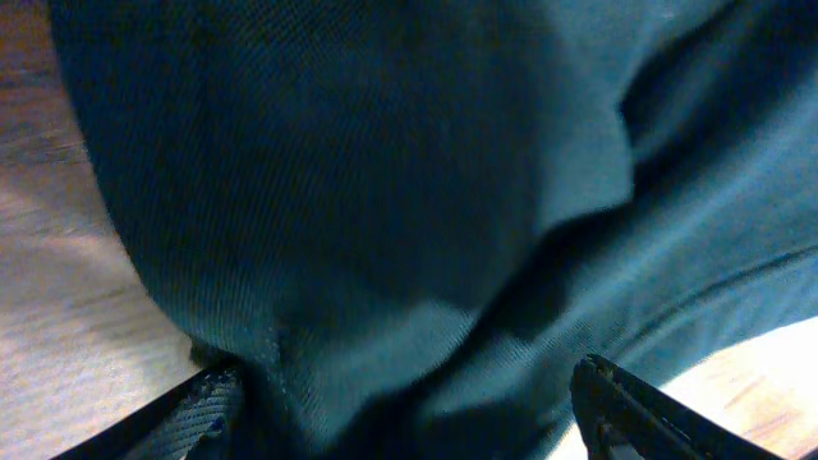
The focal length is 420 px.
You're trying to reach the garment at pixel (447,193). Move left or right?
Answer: Right, as far as I can tell.
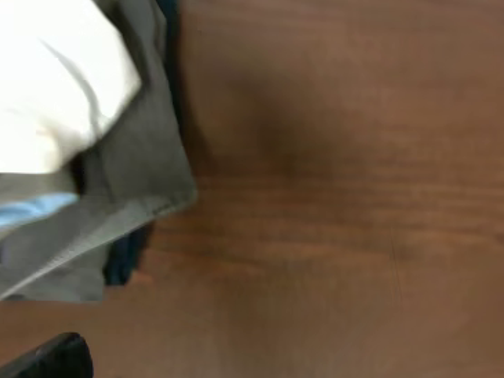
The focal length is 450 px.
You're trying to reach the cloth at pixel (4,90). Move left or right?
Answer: Left, as far as I can tell.
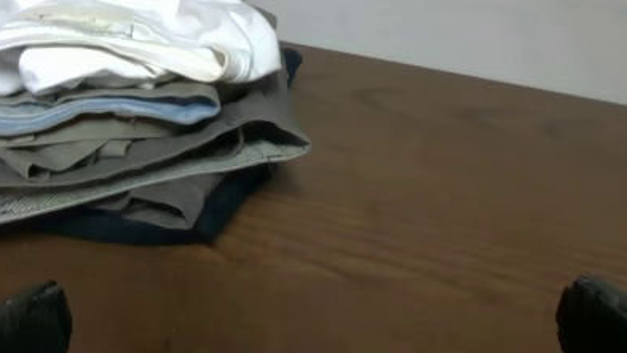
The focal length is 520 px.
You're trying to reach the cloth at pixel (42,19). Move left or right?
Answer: Left, as far as I can tell.
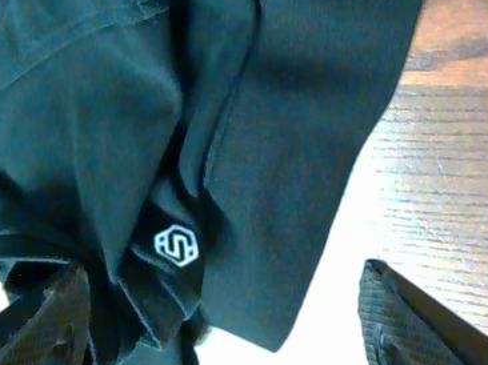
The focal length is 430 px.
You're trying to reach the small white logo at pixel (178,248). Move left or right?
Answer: Left, as far as I can tell.
